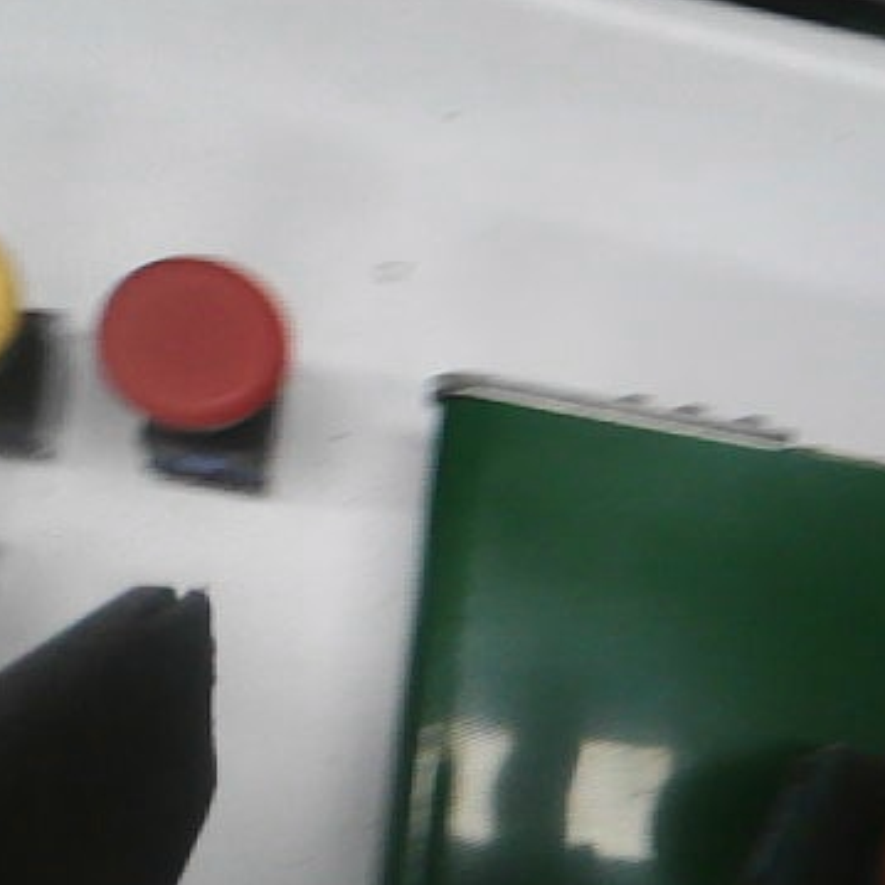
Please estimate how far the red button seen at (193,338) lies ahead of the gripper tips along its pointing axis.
About 0.142 m along the axis.
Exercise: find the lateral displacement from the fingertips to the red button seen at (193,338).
Just about 0.085 m to the left.
